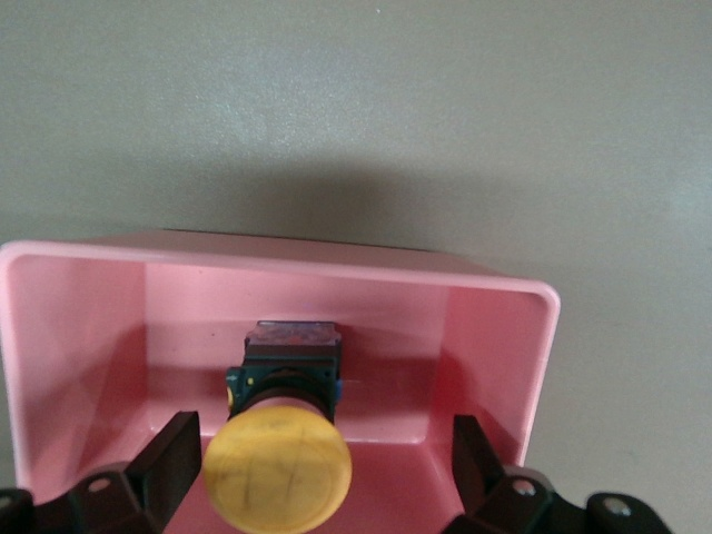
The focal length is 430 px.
Query: Tell me the end-effector-frame translation to the pink tray at (x=488, y=334). In mm, please.
Result: 57 millimeters to the right; 37 millimeters up; 7 millimeters back
Query: The yellow button at (x=278, y=467) closer than 82 millimeters to the fingertips?
Result: yes
